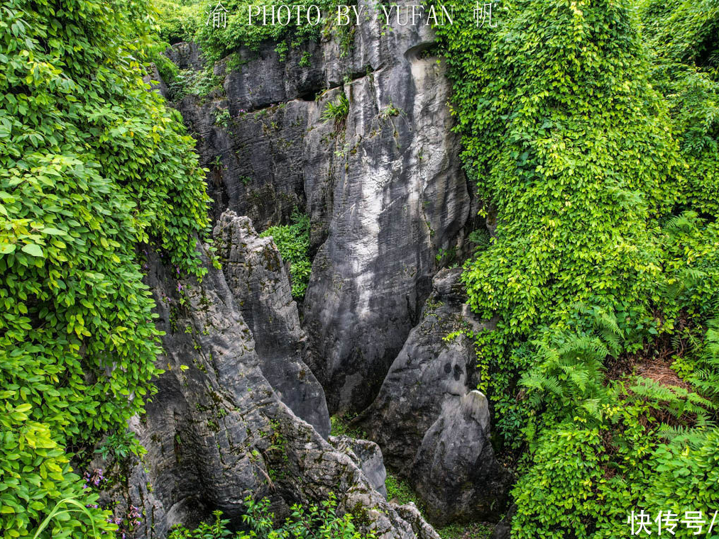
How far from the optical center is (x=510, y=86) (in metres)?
12.0

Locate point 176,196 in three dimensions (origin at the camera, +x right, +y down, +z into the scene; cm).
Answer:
(-284, -113, 649)

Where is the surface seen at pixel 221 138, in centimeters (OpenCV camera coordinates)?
(-596, -563, 1806)

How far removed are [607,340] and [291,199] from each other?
40.8 ft

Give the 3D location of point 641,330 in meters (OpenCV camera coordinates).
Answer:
(6.46, 1.39, 9.84)

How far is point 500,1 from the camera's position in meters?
12.5

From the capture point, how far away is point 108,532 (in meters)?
4.05

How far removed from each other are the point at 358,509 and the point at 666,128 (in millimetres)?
12059

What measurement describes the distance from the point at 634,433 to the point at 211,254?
28.7 feet

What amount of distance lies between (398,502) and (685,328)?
27.3 feet

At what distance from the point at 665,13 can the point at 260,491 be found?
18.7m

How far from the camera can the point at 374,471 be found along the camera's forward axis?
411 inches

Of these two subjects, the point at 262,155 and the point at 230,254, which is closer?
the point at 230,254

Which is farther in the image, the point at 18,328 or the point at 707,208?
the point at 707,208

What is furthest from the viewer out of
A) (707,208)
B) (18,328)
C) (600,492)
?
(707,208)

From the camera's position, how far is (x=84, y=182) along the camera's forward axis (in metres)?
4.51

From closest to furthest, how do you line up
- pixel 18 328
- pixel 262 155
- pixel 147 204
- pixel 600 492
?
pixel 18 328
pixel 147 204
pixel 600 492
pixel 262 155

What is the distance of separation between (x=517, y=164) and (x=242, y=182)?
1147 cm

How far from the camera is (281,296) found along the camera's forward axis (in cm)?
1096

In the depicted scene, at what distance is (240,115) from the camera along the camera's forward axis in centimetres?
1771

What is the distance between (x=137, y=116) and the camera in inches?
230

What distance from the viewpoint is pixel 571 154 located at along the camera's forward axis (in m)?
10.7

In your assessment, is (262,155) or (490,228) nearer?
(490,228)
